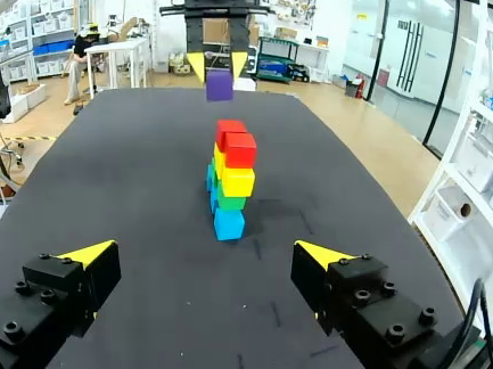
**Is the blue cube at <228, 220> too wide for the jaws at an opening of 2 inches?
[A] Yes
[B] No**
[B]

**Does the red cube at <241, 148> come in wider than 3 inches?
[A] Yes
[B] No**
[B]

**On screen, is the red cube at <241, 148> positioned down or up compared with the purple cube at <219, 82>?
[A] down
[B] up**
[A]

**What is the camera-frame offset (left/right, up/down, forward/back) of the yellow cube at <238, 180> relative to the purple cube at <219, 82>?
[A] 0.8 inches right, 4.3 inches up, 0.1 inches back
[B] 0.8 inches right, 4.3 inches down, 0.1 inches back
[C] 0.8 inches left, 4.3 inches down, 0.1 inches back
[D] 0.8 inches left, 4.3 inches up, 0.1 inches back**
[B]

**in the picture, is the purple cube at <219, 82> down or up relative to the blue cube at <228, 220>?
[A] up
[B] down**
[A]

